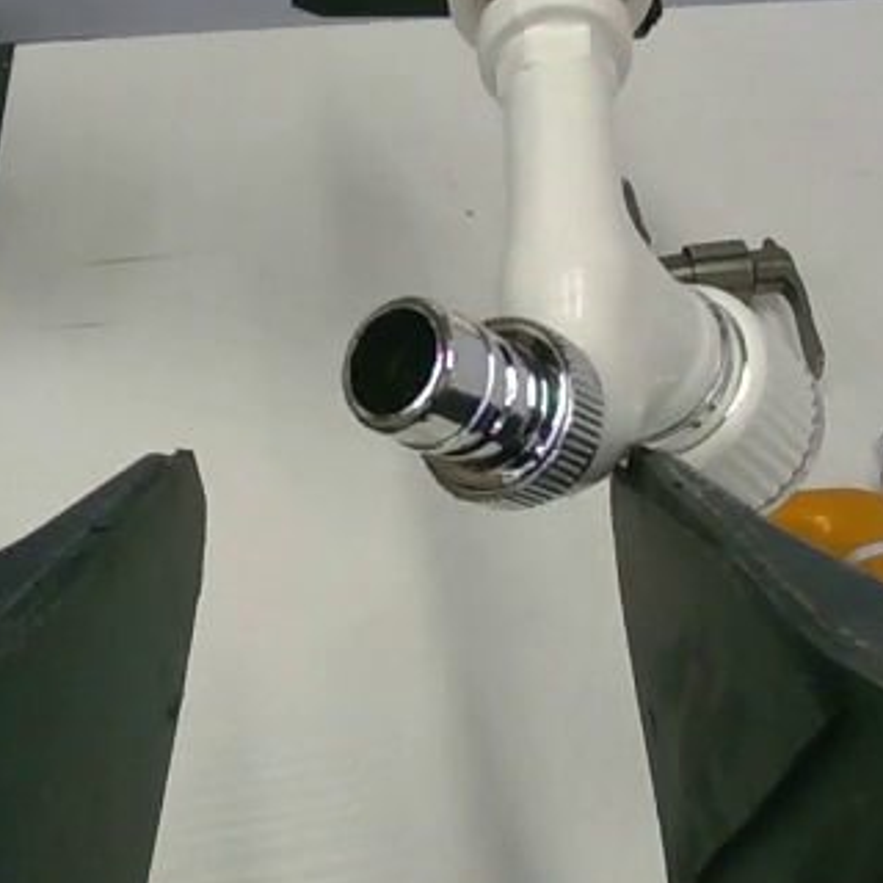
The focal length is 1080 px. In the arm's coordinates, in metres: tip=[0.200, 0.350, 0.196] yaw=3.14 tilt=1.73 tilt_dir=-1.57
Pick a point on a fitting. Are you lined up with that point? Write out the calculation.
Fitting: pixel (498, 401)
Spot straight below the gripper: (407, 479)
Error right in the picture ≈ 0.010 m
Error up in the picture ≈ -0.009 m (measured in the arm's xy plane; from this camera angle, the point appears above the landing spot)
Picture right, in the arm's axes = (cos(yaw), sin(yaw)) = (cos(3.14), sin(3.14)) = (-1.000, 0.002)
Picture up, in the arm's axes = (-sin(yaw), cos(yaw)) = (-0.002, -1.000)
Move = error right × picture right + error up × picture up = 0.010 × (-1.000, 0.002) + (-0.009) × (-0.002, -1.000) = (-0.010, 0.009) m
Target = tip + move = (0.200, 0.350) + (-0.010, 0.009) = (0.190, 0.359) m
Length of the move = √((-0.010)² + 0.009²) = 0.013 m
Lined up (within 0.02 m)? 0.013 < 0.02, so yes
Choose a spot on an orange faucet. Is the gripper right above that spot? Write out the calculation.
Orange faucet: pixel (870, 531)
Spot straight below the gripper: (407, 479)
Error right in the picture ≈ 0.153 m
Error up in the picture ≈ 0.120 m (measured in the arm's xy plane; from this camera angle, the point appears below the landing spot)
Picture right, in the arm's axes = (cos(yaw), sin(yaw)) = (cos(3.14), sin(3.14)) = (-1.000, 0.002)
Picture up, in the arm's axes = (-sin(yaw), cos(yaw)) = (-0.002, -1.000)
Move = error right × picture right + error up × picture up = 0.153 × (-1.000, 0.002) + 0.120 × (-0.002, -1.000) = (-0.153, -0.120) m
Target = tip + move = (0.200, 0.350) + (-0.153, -0.120) = (0.047, 0.230) m
Length of the move = √((-0.153)² + (-0.120)²) = 0.194 m
Lined up (within 0.02 m)? 0.194 ≥ 0.02, so no
